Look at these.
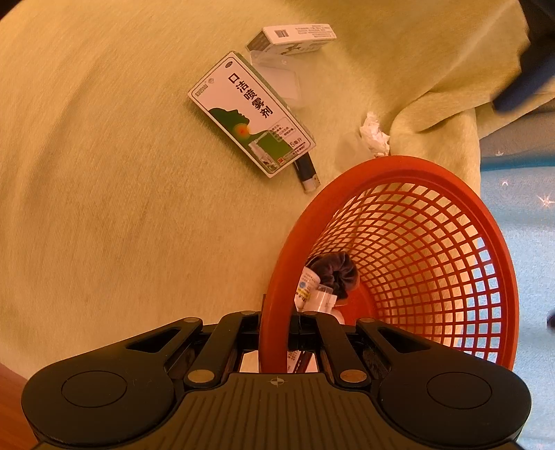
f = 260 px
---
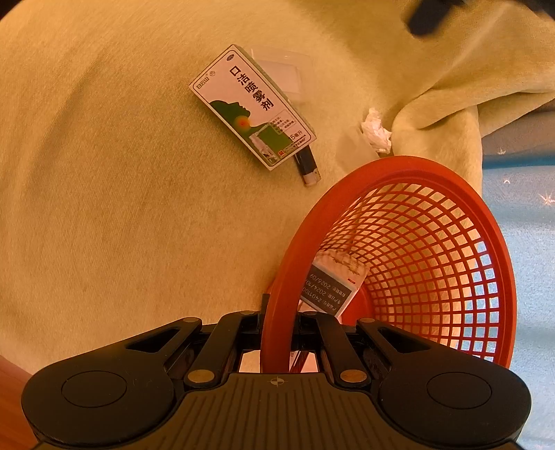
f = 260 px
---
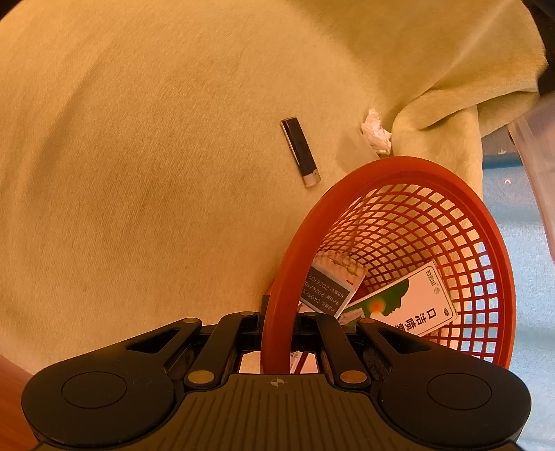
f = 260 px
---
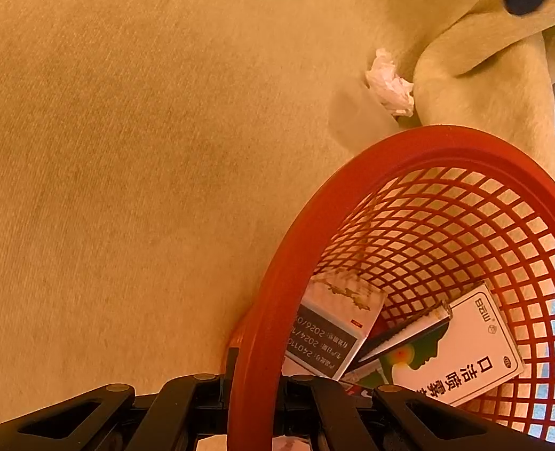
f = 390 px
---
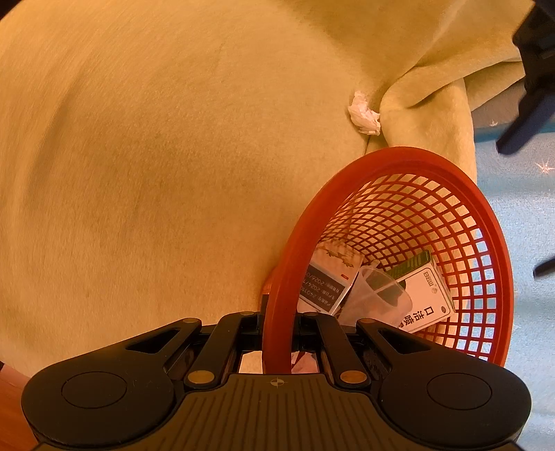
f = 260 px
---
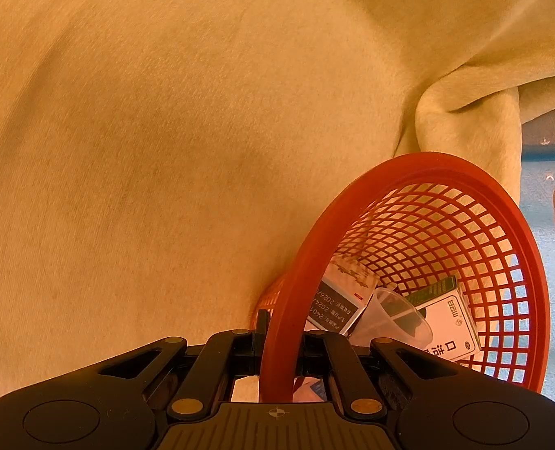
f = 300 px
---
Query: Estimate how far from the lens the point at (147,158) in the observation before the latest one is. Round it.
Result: approx. 21 cm
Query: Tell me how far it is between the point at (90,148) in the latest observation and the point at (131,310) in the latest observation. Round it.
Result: approx. 13 cm
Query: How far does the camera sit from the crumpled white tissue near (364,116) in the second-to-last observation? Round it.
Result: approx. 39 cm
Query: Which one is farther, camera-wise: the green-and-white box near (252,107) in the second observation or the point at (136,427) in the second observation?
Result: the green-and-white box near (252,107) in the second observation
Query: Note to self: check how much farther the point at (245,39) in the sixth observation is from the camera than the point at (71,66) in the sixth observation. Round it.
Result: approx. 9 cm
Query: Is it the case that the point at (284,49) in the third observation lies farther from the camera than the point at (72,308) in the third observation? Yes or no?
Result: yes
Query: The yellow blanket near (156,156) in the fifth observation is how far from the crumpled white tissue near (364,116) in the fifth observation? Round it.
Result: approx. 35 cm
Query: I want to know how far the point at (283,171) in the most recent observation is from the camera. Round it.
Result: approx. 29 cm
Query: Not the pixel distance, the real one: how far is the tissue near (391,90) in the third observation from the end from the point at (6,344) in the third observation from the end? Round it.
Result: approx. 45 cm
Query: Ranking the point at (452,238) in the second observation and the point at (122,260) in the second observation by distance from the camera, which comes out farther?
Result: the point at (122,260) in the second observation
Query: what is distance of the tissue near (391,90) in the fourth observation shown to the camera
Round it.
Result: approx. 43 cm
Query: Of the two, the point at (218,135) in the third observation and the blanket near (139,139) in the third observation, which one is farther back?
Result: the point at (218,135) in the third observation
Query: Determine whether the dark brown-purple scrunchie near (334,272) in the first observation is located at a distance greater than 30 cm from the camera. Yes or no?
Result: no
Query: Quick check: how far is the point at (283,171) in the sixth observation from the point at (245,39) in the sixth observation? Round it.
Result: approx. 15 cm
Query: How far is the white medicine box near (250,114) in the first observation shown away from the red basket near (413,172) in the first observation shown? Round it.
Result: approx. 15 cm
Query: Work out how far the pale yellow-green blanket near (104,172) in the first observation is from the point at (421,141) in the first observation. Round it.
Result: approx. 42 cm
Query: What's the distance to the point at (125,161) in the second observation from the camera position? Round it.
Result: approx. 18 cm
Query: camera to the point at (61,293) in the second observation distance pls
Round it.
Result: approx. 15 cm
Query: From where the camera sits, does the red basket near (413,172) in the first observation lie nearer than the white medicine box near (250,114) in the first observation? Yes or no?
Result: yes
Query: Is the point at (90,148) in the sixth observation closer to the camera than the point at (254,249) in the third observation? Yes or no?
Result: yes
